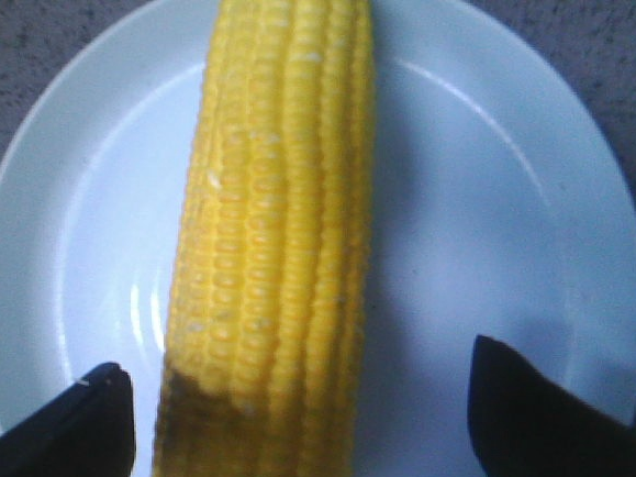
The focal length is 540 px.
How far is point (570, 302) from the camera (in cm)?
14.3
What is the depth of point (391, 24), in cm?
15.2
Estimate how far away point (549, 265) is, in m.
0.15
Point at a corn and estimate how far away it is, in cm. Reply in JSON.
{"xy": [252, 444], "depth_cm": 11.2}
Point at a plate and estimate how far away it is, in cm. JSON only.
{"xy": [506, 231], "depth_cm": 15.1}
